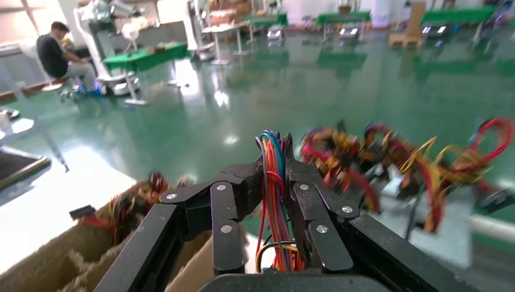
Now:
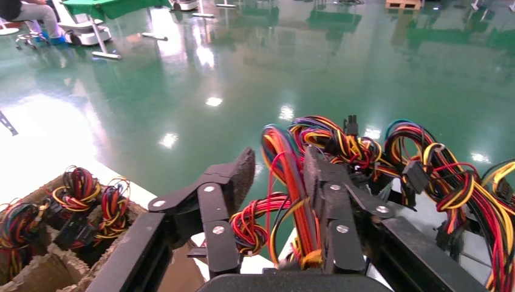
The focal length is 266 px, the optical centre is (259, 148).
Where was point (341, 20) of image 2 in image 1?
[347, 59]
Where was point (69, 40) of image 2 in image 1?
[104, 91]
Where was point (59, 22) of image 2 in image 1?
[97, 77]
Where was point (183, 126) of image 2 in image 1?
[202, 162]
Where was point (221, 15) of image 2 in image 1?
[236, 62]
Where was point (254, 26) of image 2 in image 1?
[266, 70]
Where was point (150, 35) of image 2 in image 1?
[174, 83]
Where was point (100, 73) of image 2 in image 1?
[129, 119]
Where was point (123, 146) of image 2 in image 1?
hidden
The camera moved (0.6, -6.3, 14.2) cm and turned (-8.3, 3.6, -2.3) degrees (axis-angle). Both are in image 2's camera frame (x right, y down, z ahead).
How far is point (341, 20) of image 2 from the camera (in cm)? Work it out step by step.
Same point in image 1: (347, 59)
Lens distortion: small
Corrected for the turn = (347, 59) rotated by (8.3, -3.6, 2.3) degrees = (338, 19)
Disparity in x = 338 - 341 = -3 px, too small to triangulate
Depth: about 479.3 cm
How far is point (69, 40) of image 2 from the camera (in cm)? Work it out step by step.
Same point in image 1: (104, 91)
Lens distortion: small
Corrected for the turn = (104, 91) rotated by (8.3, -3.6, 2.3) degrees = (76, 39)
Disparity in x = 76 - 69 = 7 px, too small to triangulate
Depth: about 376.2 cm
